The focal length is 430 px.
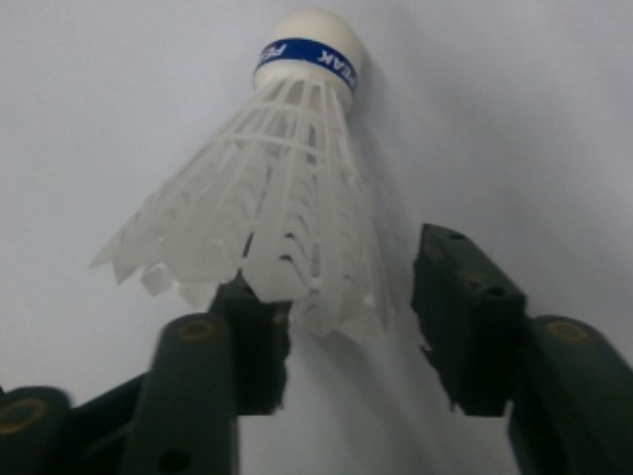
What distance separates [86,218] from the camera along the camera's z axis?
0.13m

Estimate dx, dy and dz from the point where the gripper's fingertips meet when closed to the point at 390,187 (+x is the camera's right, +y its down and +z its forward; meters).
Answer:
(0.014, -0.023, 0.011)

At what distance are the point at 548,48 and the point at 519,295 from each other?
3.41 inches

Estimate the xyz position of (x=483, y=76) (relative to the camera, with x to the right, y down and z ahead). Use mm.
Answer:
(47, -46, 122)

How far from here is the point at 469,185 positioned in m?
0.12

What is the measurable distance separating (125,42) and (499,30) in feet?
0.36

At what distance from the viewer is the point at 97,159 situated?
129 millimetres

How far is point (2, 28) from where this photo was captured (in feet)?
0.43

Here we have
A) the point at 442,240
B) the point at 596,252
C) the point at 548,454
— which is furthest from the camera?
the point at 596,252

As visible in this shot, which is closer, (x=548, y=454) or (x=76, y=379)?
(x=548, y=454)

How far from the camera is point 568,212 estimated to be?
4.75 inches

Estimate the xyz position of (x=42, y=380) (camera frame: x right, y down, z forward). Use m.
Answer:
(-0.085, 0.044, 0.131)

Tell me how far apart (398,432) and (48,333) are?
0.361 feet

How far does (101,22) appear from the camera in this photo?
0.13 metres

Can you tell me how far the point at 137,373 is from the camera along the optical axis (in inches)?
5.09

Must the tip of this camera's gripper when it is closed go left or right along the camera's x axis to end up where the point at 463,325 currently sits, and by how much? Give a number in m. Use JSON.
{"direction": "right", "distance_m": 0.018}

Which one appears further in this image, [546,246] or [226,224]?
[546,246]

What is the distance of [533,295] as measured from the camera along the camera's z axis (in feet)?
0.40

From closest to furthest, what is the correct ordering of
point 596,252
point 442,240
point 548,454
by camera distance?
point 548,454, point 442,240, point 596,252

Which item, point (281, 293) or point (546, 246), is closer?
point (281, 293)

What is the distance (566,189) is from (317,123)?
0.08 meters

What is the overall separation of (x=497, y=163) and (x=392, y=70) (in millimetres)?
40

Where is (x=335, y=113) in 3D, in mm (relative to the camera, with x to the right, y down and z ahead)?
(4, -27, 95)

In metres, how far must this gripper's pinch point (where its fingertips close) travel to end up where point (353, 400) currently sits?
0.04

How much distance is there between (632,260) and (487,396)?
0.07m

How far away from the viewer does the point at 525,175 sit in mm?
121

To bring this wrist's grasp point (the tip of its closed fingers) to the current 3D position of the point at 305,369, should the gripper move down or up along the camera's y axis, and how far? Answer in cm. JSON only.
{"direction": "down", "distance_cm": 3.0}
